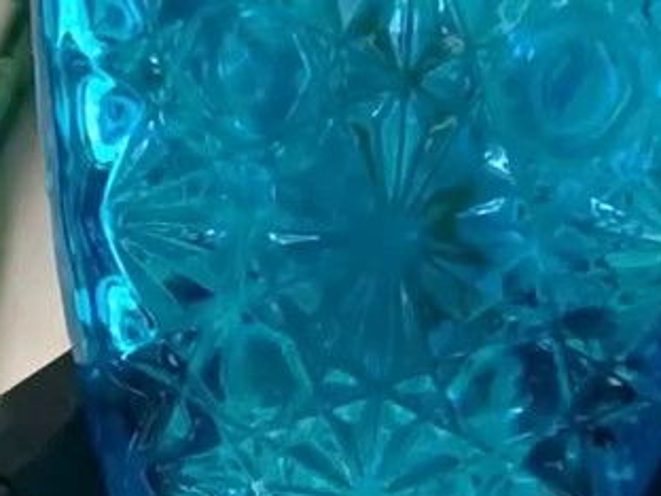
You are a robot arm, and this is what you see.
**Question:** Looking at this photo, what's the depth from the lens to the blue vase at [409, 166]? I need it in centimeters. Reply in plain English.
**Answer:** Close to 6.5cm.

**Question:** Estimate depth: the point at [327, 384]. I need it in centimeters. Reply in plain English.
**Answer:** Approximately 7.0cm.

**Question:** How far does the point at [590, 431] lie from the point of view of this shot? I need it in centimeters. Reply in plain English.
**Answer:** Its depth is about 7.1cm.

